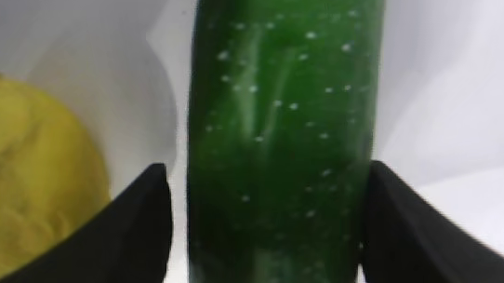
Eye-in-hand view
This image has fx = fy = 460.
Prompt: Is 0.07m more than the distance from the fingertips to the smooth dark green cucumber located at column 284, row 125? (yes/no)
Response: yes

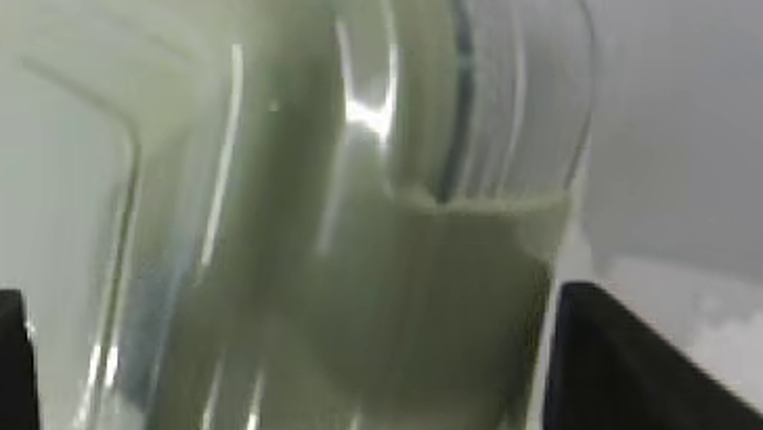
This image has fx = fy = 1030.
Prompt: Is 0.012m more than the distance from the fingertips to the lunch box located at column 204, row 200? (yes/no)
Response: no

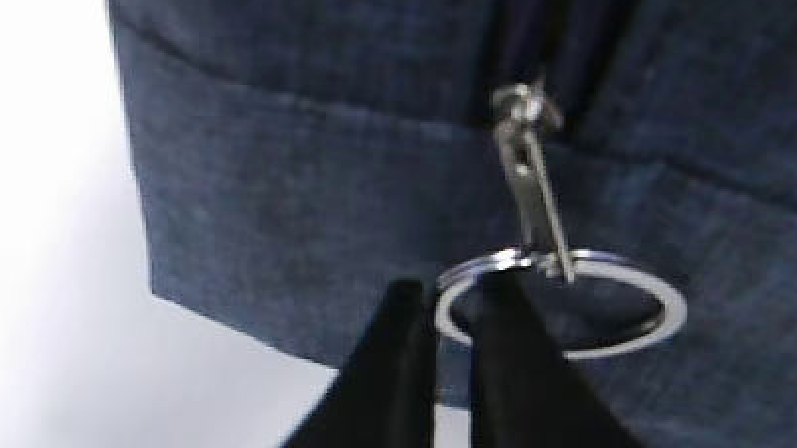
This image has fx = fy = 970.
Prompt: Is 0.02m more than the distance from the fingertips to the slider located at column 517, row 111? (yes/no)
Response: no

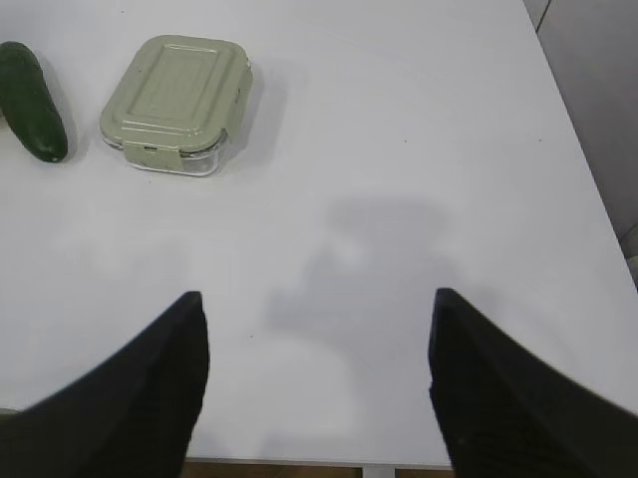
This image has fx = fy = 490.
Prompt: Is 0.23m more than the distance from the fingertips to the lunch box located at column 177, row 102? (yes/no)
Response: no

